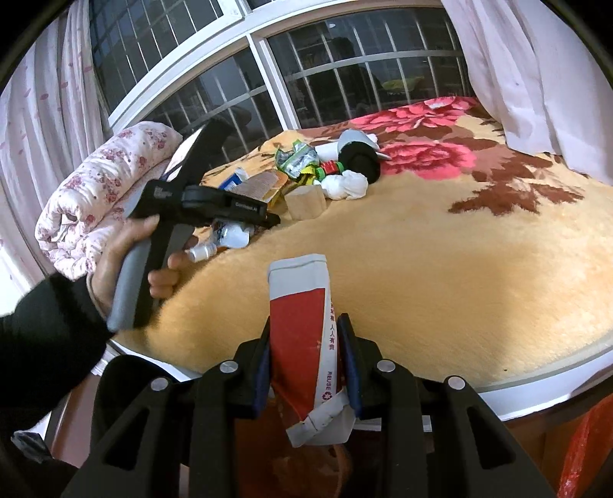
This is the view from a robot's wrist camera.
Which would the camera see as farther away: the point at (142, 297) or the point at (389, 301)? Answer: I think the point at (142, 297).
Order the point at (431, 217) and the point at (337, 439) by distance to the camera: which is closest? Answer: The point at (337, 439), by the look of it.
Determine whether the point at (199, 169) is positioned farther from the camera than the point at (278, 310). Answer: Yes
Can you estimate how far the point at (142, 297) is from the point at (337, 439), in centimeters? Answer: It's about 19.0 cm.
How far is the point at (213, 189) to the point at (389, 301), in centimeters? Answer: About 16.1 cm.
